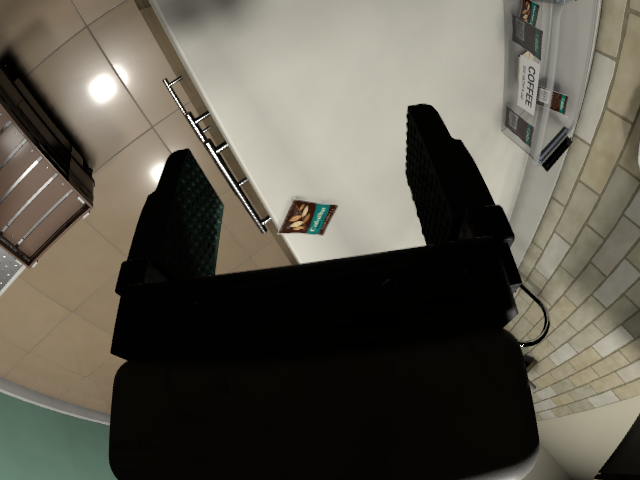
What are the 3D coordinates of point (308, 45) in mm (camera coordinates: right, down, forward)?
(-11, -185, 269)

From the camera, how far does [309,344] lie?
0.060m

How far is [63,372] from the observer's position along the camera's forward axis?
1.409 m

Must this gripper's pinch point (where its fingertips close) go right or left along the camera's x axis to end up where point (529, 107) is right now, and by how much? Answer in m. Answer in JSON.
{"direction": "right", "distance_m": 0.368}

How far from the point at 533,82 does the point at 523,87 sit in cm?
2.9

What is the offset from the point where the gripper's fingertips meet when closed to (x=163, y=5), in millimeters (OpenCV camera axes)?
(-112, -145, 53)

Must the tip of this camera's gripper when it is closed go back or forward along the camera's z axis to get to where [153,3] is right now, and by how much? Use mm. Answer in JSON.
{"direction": "forward", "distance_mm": 49}

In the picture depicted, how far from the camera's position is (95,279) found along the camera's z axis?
1239 mm

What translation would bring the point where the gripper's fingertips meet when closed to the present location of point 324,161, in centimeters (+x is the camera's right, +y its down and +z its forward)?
(1.2, -6.1, 24.9)

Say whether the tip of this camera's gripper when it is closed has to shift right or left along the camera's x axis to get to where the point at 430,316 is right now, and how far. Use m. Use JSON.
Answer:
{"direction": "right", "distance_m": 0.028}

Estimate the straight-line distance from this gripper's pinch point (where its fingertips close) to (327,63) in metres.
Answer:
0.221

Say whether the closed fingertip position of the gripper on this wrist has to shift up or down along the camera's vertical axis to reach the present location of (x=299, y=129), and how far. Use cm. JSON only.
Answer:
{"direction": "up", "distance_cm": 8.4}

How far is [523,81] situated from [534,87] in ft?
0.079

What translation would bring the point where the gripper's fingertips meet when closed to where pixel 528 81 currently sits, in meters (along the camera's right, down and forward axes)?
(0.348, -0.227, 0.282)

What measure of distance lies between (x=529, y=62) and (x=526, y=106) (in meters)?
0.089

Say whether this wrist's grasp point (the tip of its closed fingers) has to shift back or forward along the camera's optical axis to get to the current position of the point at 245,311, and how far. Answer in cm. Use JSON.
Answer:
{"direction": "back", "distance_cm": 6.1}

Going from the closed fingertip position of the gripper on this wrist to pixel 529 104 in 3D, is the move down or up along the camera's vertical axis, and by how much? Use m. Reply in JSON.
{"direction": "up", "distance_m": 0.200}

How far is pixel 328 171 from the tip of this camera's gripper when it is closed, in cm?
26.8

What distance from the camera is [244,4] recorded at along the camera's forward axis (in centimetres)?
21.3

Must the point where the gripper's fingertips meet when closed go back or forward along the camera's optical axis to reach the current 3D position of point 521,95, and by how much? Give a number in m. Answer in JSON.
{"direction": "forward", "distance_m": 0.318}
